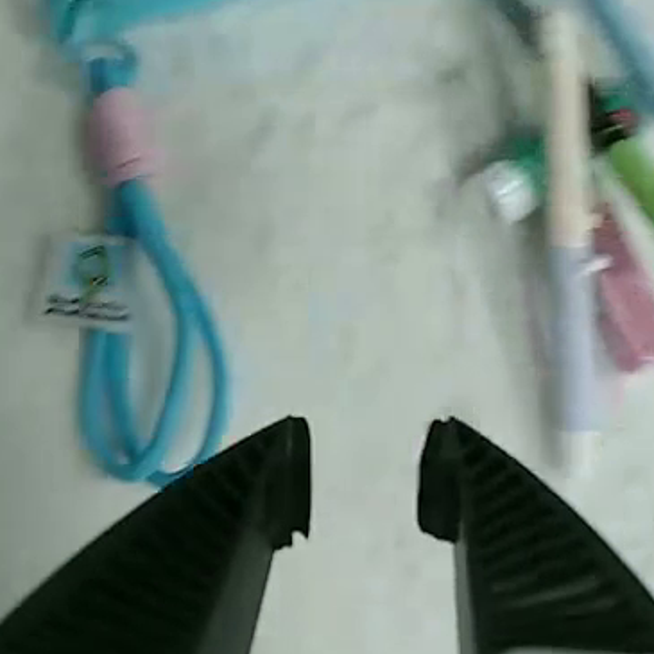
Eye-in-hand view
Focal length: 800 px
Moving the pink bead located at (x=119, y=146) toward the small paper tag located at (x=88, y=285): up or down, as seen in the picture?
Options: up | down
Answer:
down
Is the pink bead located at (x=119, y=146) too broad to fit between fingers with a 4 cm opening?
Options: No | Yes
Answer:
No
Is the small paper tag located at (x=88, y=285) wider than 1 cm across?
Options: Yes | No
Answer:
Yes
